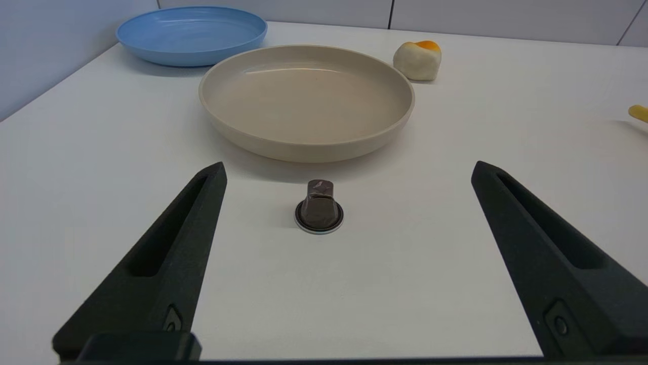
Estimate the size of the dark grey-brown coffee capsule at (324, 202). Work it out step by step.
Real size: about 3.8 cm
Edge pixels: (310, 233), (333, 185)
Size in pixels = sqrt((333 - 310)^2 + (233 - 185)^2) = 53 px
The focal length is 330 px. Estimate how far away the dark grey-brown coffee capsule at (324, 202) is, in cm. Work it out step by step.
Depth = focal length * real size / size in pixels = 330 * 3.8 / 53 = 23.7 cm
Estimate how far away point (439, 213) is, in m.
0.248
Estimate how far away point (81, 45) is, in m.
0.410
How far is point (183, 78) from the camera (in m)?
0.398
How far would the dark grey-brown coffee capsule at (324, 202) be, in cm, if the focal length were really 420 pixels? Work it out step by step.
Depth = focal length * real size / size in pixels = 420 * 3.8 / 53 = 30.1 cm
